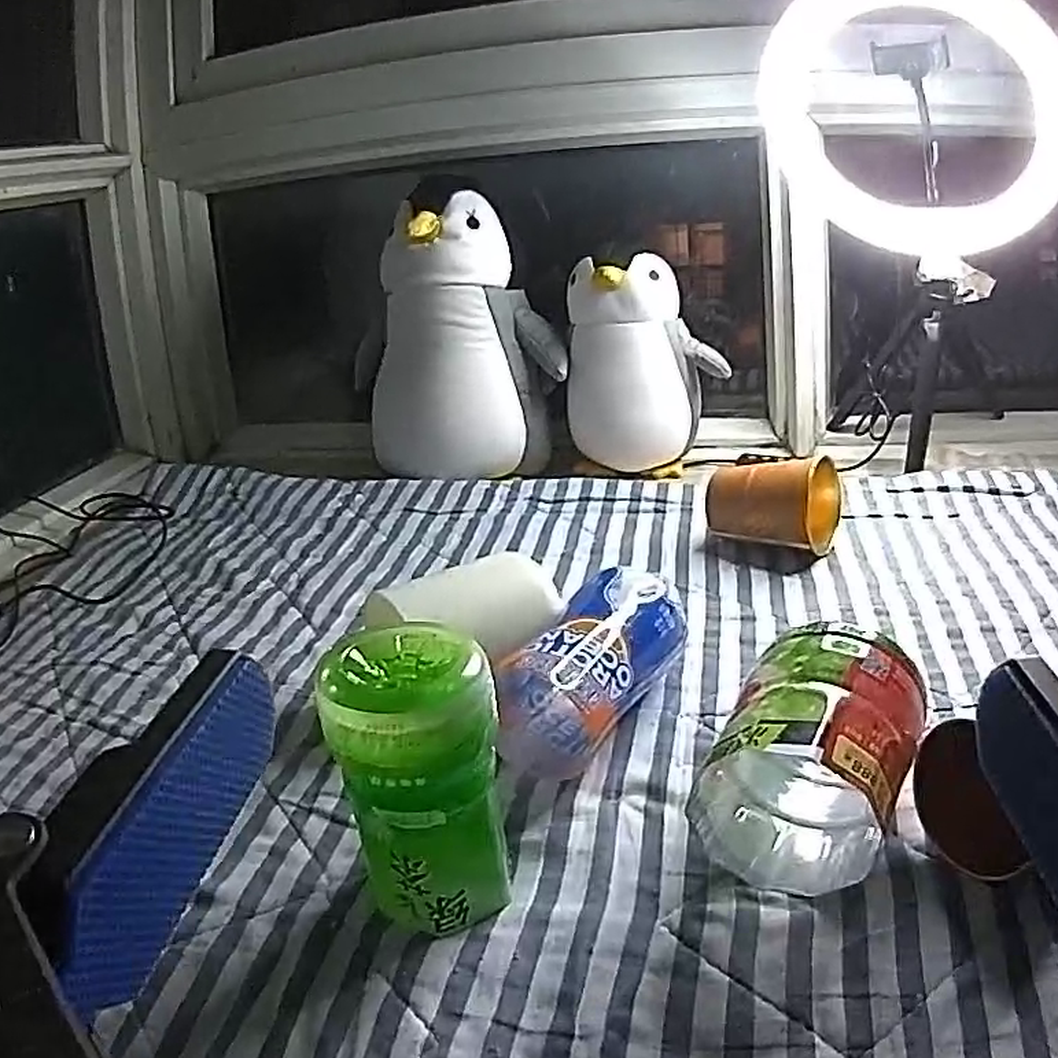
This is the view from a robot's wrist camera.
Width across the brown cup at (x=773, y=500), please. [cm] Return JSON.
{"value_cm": 5.8}
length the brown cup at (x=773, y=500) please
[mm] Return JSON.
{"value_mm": 100}
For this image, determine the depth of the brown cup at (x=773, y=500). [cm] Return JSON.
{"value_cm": 57.4}
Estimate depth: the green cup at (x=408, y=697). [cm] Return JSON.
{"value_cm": 26.9}
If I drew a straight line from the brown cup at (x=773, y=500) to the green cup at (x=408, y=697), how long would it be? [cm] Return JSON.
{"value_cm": 35.5}
